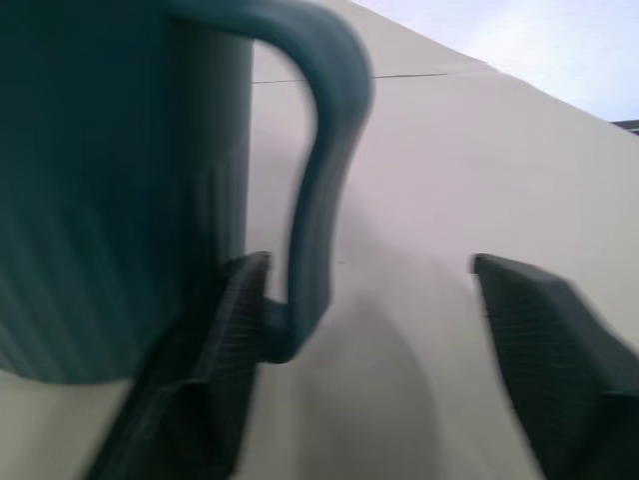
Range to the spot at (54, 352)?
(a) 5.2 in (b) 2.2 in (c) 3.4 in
(c) 3.4 in

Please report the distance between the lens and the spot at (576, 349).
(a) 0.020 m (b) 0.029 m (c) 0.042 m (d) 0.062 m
(d) 0.062 m

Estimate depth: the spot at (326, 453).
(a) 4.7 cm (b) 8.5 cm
(b) 8.5 cm

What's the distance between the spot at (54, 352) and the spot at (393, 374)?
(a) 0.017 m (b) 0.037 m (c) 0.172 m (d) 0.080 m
(d) 0.080 m

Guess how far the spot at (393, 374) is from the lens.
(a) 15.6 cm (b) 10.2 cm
(b) 10.2 cm

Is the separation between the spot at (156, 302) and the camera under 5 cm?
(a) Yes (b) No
(b) No

